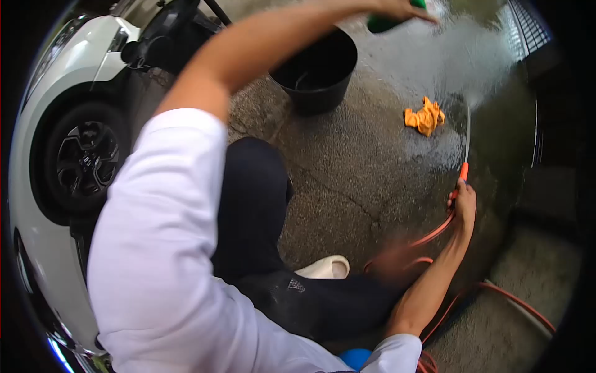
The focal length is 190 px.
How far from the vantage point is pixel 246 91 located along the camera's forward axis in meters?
0.686

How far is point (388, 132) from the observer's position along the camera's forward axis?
2.008ft

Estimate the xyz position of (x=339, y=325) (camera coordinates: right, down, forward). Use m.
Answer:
(0.115, 0.389, 0.442)

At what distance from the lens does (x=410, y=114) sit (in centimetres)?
57.6

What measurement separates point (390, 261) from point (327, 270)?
0.252m

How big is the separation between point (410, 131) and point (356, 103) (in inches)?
8.90

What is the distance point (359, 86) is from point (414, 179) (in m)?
0.404

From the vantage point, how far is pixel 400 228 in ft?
2.087

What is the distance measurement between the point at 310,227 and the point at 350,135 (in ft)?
1.186

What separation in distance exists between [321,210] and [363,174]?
19.7cm

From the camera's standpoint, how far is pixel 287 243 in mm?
717

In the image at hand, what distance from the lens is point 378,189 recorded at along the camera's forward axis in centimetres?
63.9

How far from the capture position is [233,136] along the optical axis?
0.714 meters

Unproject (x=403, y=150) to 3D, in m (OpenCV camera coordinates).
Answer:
(0.376, -0.146, 0.610)

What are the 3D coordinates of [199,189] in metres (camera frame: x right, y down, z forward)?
(-0.075, -0.001, 0.129)

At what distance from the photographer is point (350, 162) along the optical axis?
64.7cm

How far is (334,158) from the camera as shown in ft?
2.148
